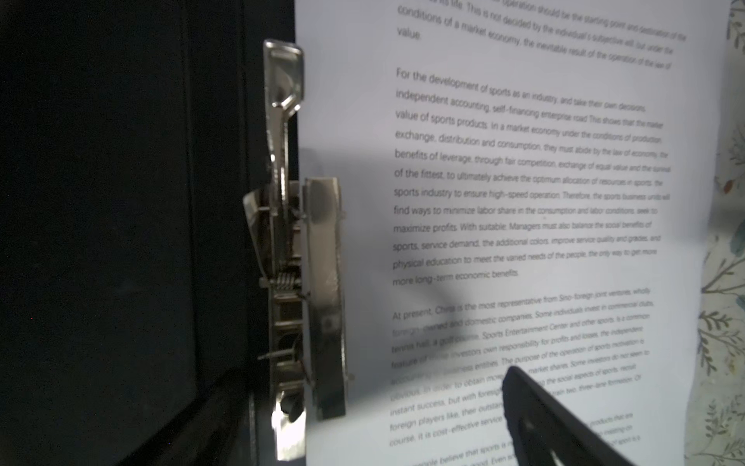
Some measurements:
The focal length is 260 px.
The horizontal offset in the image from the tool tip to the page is 5.8 cm right.
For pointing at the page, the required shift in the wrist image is up.
